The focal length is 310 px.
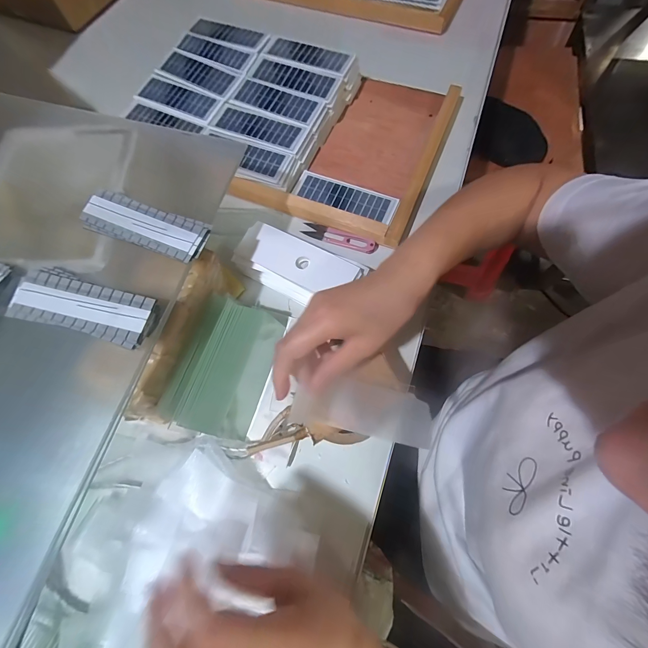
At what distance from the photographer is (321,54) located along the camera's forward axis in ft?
1.593

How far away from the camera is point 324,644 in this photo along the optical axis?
19.5 centimetres

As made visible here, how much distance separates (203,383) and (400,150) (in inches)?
16.67

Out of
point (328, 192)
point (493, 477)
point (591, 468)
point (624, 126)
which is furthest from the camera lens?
point (624, 126)

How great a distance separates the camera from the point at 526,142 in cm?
69.6

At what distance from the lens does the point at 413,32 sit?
557 mm

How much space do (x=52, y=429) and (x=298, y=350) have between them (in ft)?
0.777

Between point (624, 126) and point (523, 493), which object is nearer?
point (523, 493)

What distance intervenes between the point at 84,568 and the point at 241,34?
73.9 cm

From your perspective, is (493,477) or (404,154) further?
(404,154)

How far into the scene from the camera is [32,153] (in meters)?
0.346

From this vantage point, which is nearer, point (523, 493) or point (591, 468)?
point (591, 468)

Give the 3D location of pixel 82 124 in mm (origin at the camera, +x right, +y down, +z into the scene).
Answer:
(-277, -229, 353)

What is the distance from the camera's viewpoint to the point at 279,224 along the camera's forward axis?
0.435m

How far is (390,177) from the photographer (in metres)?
0.442

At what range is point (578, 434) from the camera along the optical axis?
0.239 m

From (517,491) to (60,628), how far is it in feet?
1.344

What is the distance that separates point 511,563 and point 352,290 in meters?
0.243

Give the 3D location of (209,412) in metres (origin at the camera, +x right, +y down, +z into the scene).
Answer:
(-0.126, 0.097, 0.339)

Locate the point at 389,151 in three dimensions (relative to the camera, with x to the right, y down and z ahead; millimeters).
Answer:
(97, -257, 459)

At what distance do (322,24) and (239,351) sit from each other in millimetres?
707

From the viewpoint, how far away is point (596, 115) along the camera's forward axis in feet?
3.491

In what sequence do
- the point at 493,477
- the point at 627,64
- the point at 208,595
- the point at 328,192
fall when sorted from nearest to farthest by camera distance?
the point at 208,595
the point at 493,477
the point at 328,192
the point at 627,64
